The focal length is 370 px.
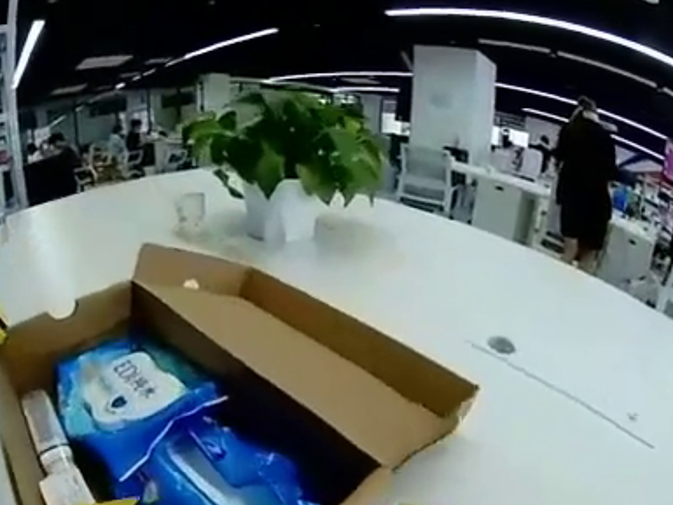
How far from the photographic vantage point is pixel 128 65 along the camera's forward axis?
5.087 metres

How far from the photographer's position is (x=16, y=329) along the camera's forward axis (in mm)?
226

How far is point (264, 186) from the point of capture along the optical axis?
0.561m

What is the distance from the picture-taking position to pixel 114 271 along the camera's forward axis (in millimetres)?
548

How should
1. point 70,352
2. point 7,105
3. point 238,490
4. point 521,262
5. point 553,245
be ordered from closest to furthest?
point 238,490 → point 70,352 → point 521,262 → point 7,105 → point 553,245

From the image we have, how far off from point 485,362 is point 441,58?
5702 millimetres

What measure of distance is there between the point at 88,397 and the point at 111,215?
84.2 cm

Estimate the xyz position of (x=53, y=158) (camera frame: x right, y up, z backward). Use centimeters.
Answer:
(-203.1, 85.1, -212.6)

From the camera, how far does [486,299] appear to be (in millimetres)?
567

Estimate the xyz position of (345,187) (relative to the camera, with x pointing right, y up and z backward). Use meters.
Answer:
(0.019, 0.123, -0.697)

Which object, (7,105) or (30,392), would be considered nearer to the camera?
(30,392)

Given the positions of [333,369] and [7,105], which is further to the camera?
[7,105]

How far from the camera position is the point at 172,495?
150 mm

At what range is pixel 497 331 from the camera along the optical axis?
47.5cm

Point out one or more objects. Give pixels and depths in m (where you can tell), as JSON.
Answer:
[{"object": "small cup", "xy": [191, 210], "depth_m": 0.721}, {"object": "open brown shoe box", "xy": [381, 418], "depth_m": 0.223}, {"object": "potted plant", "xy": [287, 149], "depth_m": 0.609}, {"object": "table", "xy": [603, 462]}]

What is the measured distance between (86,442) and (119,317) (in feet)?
0.507

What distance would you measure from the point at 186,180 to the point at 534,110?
6.312m

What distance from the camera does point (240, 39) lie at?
5.078 meters
